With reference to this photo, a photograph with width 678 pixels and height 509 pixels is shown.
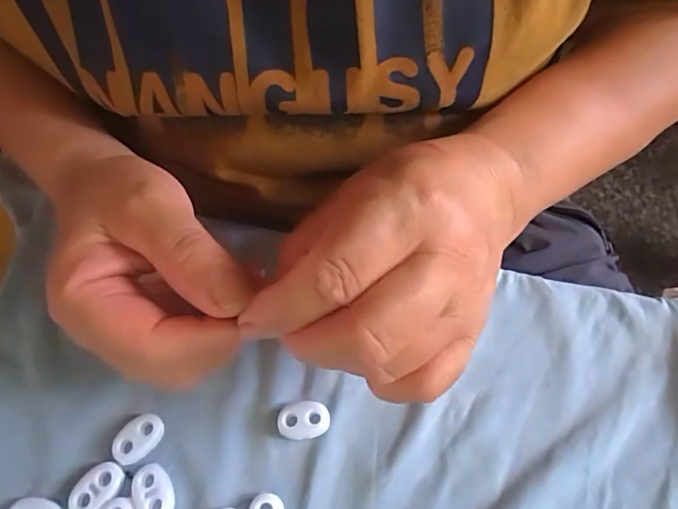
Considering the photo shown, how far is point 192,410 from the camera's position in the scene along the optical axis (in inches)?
8.90

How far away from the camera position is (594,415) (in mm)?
226

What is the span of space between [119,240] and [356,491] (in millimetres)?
139

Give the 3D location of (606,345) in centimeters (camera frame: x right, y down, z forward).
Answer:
(13.0, 4.4, 24.4)

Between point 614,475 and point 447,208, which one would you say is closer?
point 447,208

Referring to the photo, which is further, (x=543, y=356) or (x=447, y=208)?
(x=543, y=356)

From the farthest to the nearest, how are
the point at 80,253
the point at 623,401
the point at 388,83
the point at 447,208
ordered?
the point at 623,401 → the point at 388,83 → the point at 80,253 → the point at 447,208

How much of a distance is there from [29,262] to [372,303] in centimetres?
19.7

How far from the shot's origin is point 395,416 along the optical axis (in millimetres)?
225

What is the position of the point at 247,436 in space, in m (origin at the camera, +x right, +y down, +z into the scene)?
(-0.040, 0.079, 0.222)

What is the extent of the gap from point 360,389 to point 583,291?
0.410 ft

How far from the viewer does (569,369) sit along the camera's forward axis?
0.238 metres

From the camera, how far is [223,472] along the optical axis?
0.215 metres

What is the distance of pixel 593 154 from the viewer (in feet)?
0.788

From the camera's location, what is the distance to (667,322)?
248mm

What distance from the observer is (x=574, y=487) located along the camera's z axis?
21.4 cm

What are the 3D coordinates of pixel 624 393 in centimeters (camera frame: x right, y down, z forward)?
(13.1, 6.3, 23.2)

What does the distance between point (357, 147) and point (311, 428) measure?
0.434 ft

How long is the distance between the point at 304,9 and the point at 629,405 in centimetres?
22.4

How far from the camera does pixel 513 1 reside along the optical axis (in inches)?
7.58

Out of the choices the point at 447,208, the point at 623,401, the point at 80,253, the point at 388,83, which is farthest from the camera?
the point at 623,401

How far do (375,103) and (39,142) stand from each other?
165 mm
